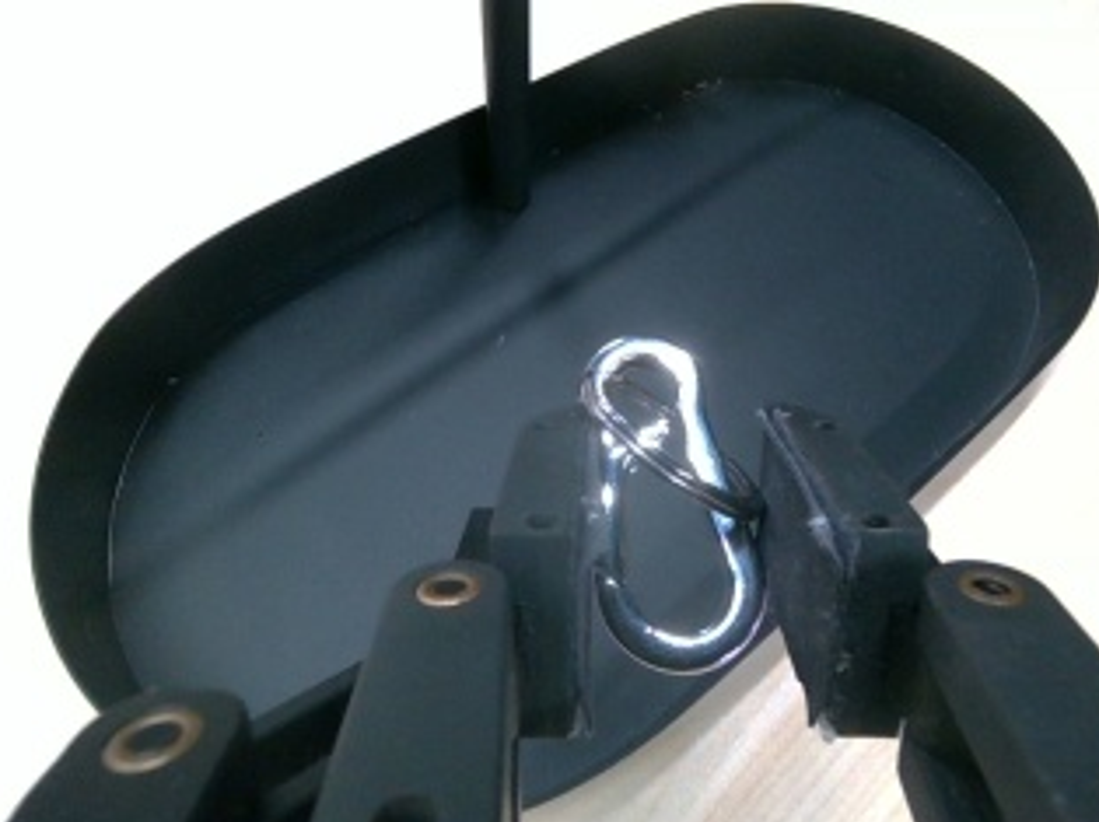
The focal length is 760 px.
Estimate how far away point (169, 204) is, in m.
0.222
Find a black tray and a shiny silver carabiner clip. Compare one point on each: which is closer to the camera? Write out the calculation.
Black tray: at (810, 211), depth: about 25.1 cm
Shiny silver carabiner clip: at (712, 480), depth: about 9.8 cm
Comparison: 9.8 < 25.1
Answer: shiny silver carabiner clip
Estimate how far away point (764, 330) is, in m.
0.225
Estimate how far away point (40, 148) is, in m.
0.226
